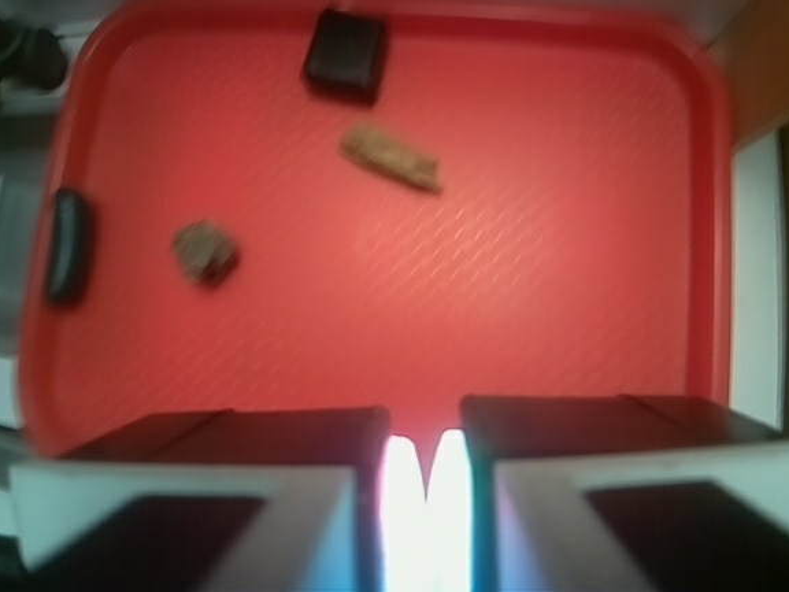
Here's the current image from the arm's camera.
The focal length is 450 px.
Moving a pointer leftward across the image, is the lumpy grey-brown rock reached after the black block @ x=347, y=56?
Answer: yes
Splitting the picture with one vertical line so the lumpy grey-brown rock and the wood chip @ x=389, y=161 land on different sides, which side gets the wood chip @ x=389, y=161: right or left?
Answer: right
